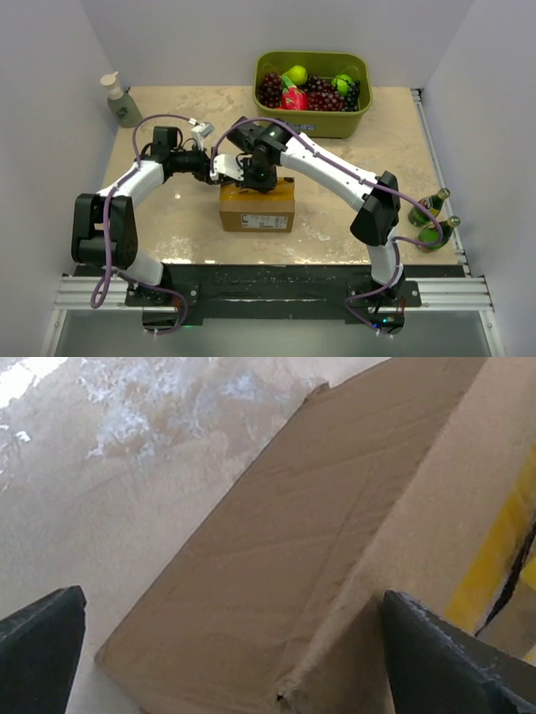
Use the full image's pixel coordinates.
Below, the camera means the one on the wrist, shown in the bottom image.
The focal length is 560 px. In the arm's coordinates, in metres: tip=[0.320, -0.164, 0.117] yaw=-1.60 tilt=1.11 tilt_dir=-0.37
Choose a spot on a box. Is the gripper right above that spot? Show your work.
Box: at (366, 507)
Spot straight below the gripper: (92, 602)
Offset right in the image ≈ 0.044 m
Offset up in the image ≈ 0.029 m
Image right, in the arm's axes = (cos(yaw), sin(yaw)) = (cos(-1.60), sin(-1.60)) = (-0.029, -1.000)
Image up, in the arm's axes = (-sin(yaw), cos(yaw)) = (1.000, -0.029)
Move = offset right × image right + offset up × image up = 0.044 × (-0.029, -1.000) + 0.029 × (1.000, -0.029) = (0.028, -0.045) m
Goal = tip + move = (0.320, -0.164) + (0.028, -0.045) = (0.348, -0.209) m
Distance to move = √(0.028² + (-0.045)²) = 0.053 m
Lined up (within 0.02 m)? 0.053 ≥ 0.02, so no
